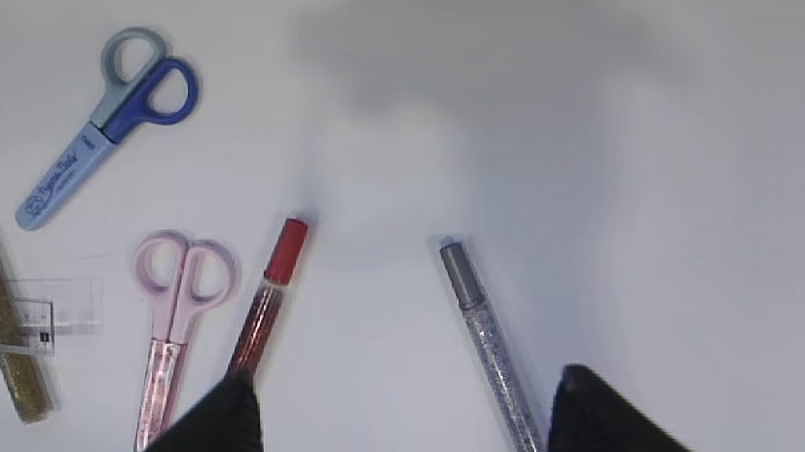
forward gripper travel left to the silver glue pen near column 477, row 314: 18.1 centimetres
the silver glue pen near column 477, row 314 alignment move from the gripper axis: Right 4.1 centimetres and down 9.0 centimetres
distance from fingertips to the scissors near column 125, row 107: 27.5 centimetres
